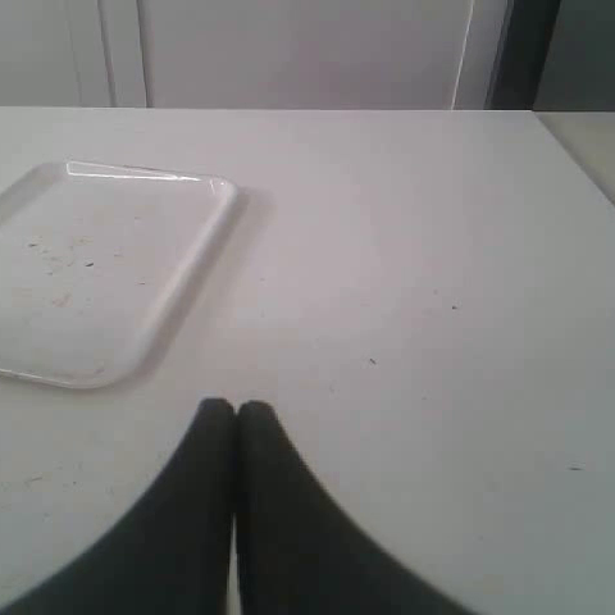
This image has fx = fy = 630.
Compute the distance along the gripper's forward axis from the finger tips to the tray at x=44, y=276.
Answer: ~31.8 cm
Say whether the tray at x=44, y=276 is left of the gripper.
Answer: yes
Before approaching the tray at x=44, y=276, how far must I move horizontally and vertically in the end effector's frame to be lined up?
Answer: left by 13.0 cm, down by 8.0 cm
